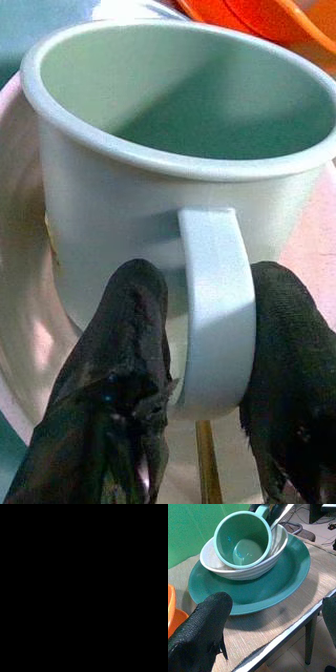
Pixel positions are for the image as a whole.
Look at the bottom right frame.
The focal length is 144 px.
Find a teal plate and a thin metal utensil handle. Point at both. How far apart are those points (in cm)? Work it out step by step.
Teal plate: at (267, 587), depth: about 25.2 cm
Thin metal utensil handle: at (281, 516), depth: about 23.3 cm
Difference across the image: about 11.8 cm
Depth difference = 25.2 - 23.3 = 1.9 cm
Distance = sqrt(difference across the image^2 + depth difference^2) = sqrt(11.8^2 + 1.9^2) = 12.0 cm
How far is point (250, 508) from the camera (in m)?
0.232
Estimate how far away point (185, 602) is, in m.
0.276
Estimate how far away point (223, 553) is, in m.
0.223
